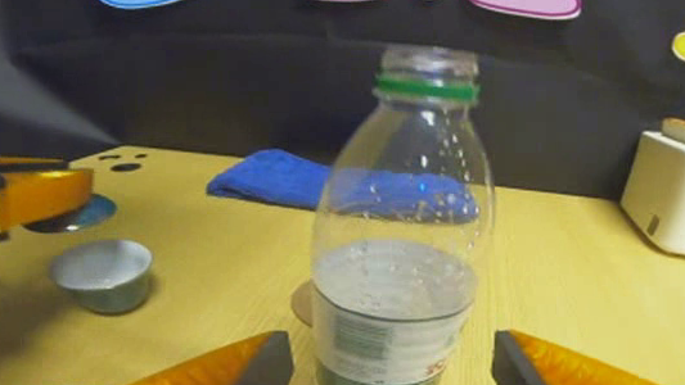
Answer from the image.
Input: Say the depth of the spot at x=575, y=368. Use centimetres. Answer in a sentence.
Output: The distance between the lens and the spot at x=575, y=368 is 9.4 centimetres.
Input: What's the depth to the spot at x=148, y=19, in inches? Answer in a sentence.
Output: From where the picture was taken, the spot at x=148, y=19 is about 21.8 inches away.
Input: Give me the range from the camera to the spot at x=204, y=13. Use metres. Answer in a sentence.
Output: Measured from the camera, the spot at x=204, y=13 is 0.538 metres away.
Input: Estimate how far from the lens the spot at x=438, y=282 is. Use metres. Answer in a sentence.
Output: The distance from the camera to the spot at x=438, y=282 is 0.127 metres.
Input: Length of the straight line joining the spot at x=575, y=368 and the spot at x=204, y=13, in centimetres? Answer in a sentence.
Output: distance from the spot at x=575, y=368 to the spot at x=204, y=13 is roughly 67.0 centimetres
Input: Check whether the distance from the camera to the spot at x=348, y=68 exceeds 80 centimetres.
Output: No.
